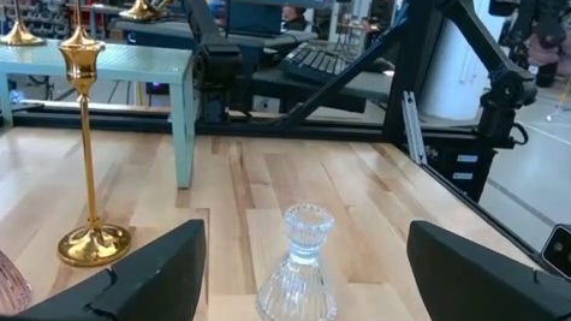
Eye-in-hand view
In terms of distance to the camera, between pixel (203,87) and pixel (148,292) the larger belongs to pixel (203,87).
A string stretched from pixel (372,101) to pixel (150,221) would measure 61.9 cm.
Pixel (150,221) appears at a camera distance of 42.2 cm.
